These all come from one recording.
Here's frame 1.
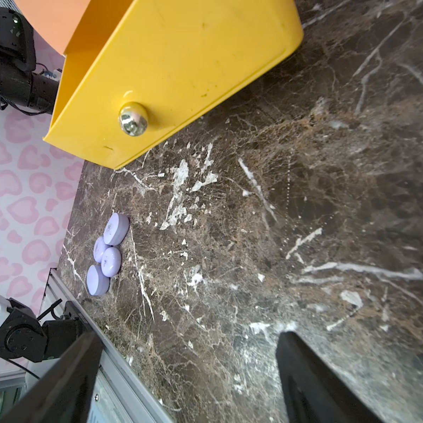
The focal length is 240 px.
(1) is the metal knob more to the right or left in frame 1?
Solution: left
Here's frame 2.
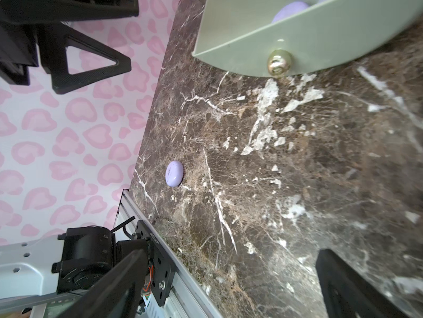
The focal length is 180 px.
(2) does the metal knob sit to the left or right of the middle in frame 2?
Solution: right
